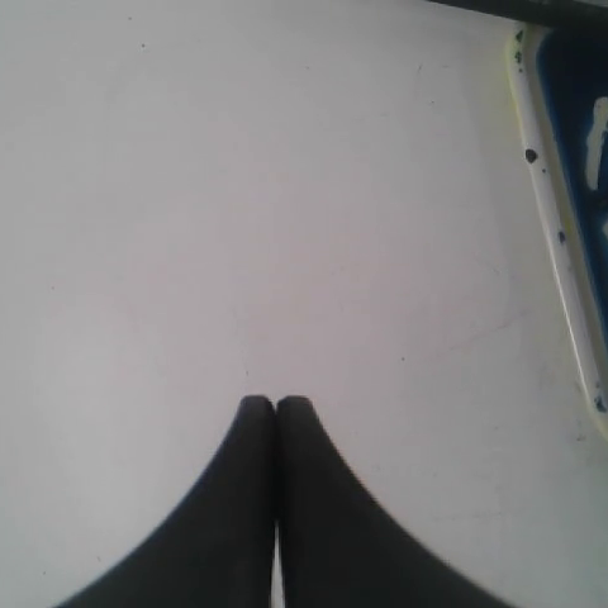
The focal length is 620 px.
Measured against the claw, the tray at <573, 318> lies right.
The forward offset of the tray at <573, 318> from the gripper's fingertips along the approach axis is 12.6 centimetres.
